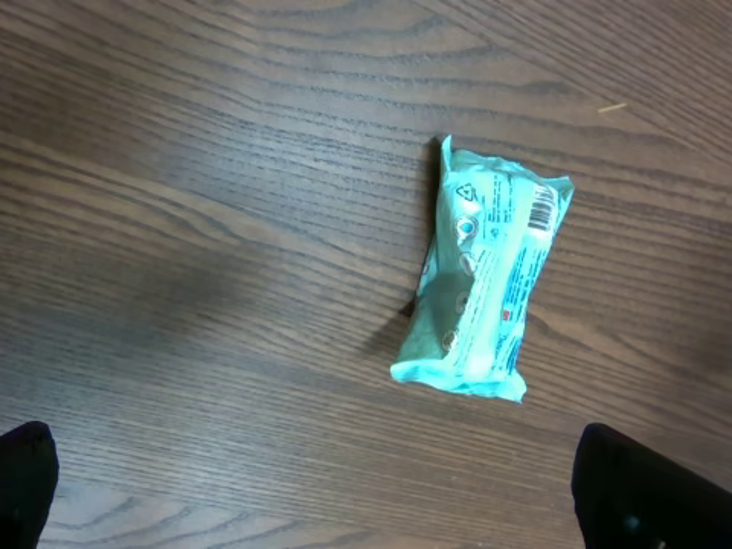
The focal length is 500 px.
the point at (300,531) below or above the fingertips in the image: below
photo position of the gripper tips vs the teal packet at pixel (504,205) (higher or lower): lower
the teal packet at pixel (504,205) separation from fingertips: 18.7 cm
